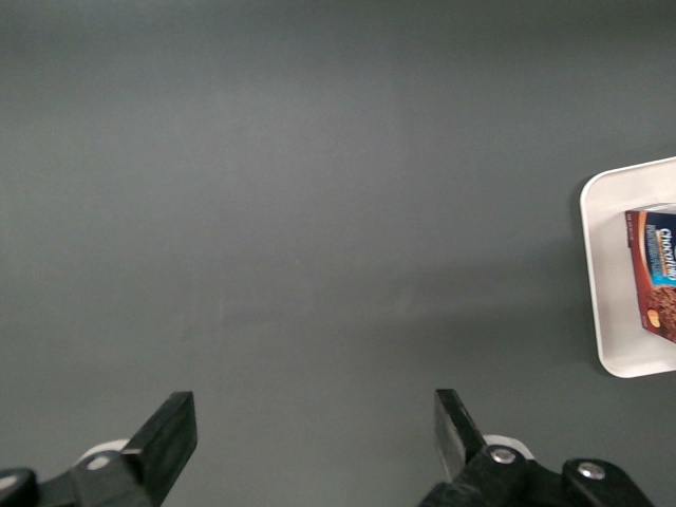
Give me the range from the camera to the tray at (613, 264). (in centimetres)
I'd say 48.0 cm.

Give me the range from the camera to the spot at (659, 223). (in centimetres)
I'd say 41.7 cm.

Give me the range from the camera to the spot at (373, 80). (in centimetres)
I'd say 46.1 cm.

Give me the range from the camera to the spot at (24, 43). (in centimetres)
I'd say 47.4 cm.

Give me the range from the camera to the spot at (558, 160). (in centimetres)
I'd say 46.5 cm.

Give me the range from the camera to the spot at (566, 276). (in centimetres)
I'd say 48.5 cm.

